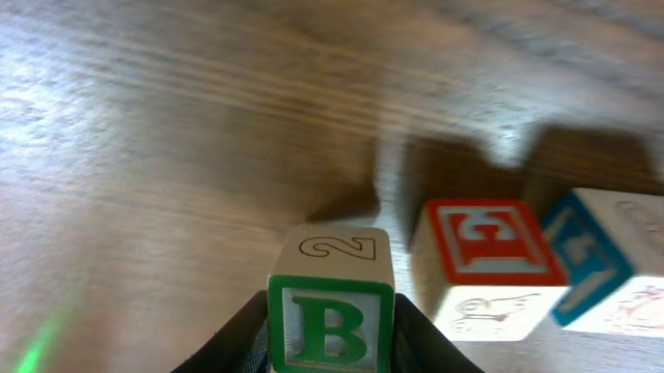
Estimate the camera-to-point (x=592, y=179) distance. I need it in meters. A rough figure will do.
0.09m
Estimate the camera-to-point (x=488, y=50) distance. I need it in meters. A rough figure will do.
0.07m
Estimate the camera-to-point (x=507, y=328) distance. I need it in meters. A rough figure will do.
0.09m
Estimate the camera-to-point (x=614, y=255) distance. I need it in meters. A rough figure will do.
0.08m
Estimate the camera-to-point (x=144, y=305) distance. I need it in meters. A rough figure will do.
0.15m
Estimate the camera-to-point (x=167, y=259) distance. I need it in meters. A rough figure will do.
0.12m
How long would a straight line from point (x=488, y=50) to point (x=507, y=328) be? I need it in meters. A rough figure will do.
0.07m
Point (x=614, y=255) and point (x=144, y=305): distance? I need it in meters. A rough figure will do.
0.17m
